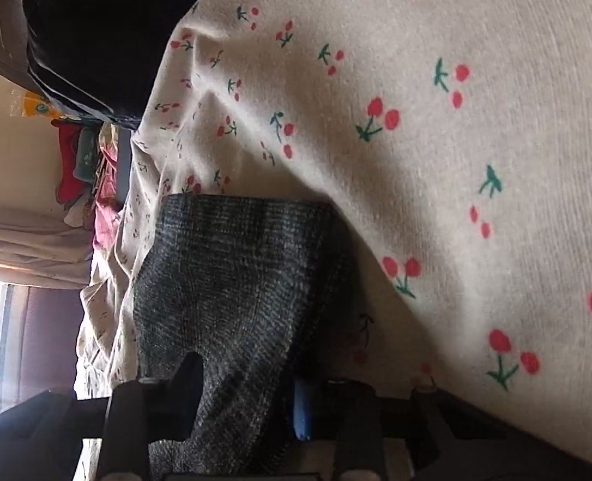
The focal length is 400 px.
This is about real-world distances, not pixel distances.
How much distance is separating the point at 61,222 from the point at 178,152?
2.081 meters

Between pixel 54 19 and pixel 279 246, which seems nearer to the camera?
pixel 279 246

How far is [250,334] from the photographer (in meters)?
0.128

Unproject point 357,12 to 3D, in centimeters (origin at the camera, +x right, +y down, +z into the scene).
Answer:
(2.1, -7.1, 11.2)

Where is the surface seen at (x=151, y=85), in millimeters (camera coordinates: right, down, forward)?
(-98, -110, 257)

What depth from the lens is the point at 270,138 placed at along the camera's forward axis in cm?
15.0

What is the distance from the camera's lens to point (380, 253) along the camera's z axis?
0.102 m

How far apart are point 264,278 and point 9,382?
2.419 meters

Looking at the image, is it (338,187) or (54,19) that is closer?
(338,187)

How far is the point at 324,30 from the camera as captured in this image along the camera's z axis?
128mm

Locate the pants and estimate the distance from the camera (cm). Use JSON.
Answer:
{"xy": [235, 282], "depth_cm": 14.2}

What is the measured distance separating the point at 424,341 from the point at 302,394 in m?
0.032

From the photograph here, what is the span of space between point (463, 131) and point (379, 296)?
0.158 ft

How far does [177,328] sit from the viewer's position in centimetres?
17.5

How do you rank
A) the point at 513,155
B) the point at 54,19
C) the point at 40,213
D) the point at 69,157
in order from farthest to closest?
the point at 40,213 → the point at 69,157 → the point at 54,19 → the point at 513,155

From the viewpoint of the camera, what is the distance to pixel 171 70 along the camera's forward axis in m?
0.224

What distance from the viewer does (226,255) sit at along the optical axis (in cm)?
14.7

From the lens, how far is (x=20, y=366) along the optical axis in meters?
1.773
